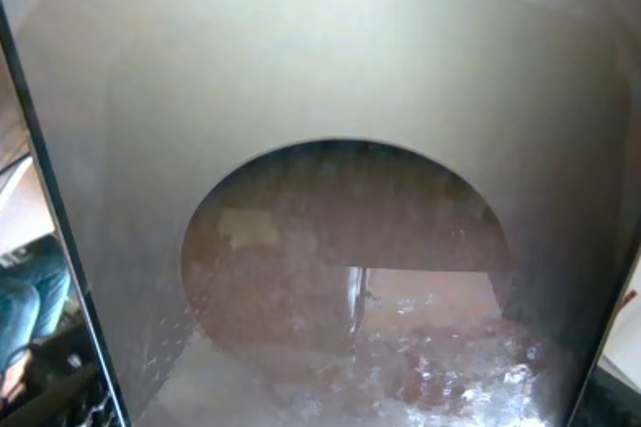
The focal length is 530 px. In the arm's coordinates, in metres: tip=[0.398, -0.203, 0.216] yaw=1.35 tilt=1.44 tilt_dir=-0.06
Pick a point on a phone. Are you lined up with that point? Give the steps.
Phone: at (358, 97)
Where the gripper would land if lowered vertically: (340, 390)
Gap right in the image: about 0.042 m
Gap up in the image: about 0.015 m
Image right, in the arm's axes = (cos(yaw), sin(yaw)) = (cos(1.35), sin(1.35)) = (0.219, 0.976)
Image up, in the arm's axes = (-sin(yaw), cos(yaw)) = (-0.976, 0.219)
Move = gap right * image right + gap up * image up = 0.042 * (0.219, 0.976) + 0.015 * (-0.976, 0.219) = (-0.005, 0.044) m
Goal = tip + move = (0.398, -0.203) + (-0.005, 0.044) = (0.393, -0.159) m
Length of the move = sqrt((-0.005)^2 + 0.044^2) = 0.044 m
Lined up (within 0.02 m)? 0.044 >= 0.02, so no
